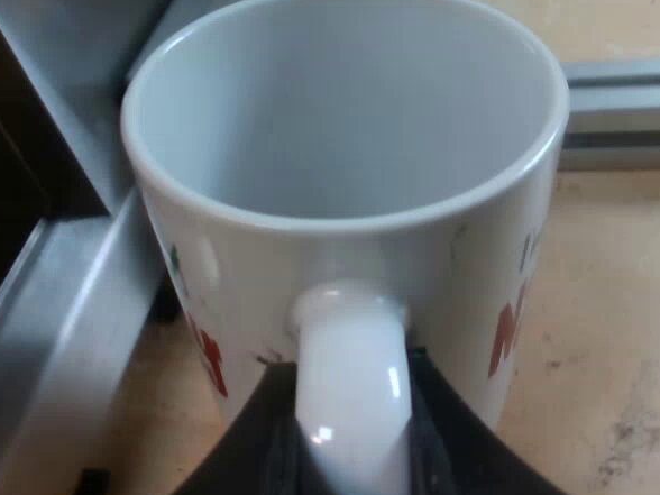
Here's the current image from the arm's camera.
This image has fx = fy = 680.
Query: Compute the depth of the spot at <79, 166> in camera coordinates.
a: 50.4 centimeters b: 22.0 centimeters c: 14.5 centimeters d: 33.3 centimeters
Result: b
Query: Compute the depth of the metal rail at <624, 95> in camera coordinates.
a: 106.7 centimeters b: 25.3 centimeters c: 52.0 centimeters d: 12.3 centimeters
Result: b
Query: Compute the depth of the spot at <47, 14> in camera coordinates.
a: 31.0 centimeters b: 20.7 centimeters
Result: b
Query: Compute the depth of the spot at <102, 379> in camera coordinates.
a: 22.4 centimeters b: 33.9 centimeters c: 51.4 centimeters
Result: a
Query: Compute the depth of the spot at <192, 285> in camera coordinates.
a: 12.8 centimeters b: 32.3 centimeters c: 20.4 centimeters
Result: a
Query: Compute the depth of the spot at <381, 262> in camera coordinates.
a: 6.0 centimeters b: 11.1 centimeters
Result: b
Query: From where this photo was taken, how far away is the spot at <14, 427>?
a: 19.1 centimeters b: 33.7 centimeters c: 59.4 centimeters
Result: a
